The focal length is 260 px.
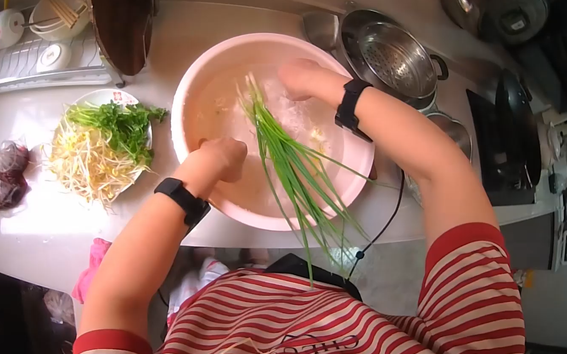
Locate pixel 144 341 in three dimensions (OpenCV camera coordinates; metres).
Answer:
(-0.126, 0.162, 0.188)

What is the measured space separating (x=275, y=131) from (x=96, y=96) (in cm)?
36.0

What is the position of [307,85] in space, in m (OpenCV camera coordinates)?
(0.037, -0.134, 0.368)

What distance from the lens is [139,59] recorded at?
40.3 centimetres

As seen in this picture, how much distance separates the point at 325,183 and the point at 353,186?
53 millimetres

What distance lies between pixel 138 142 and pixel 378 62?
2.103ft

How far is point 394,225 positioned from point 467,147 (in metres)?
0.318

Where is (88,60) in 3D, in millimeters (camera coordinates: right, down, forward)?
(-409, -255, 406)

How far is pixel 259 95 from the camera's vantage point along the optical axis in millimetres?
476

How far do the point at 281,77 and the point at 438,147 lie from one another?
0.890 feet

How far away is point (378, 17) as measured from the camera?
61.2 cm

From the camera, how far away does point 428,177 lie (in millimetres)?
257

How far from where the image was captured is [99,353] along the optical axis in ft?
0.457

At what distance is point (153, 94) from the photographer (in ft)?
1.552

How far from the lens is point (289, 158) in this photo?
0.426 m

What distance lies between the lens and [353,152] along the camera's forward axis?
1.554 feet

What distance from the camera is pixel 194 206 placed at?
0.975 ft
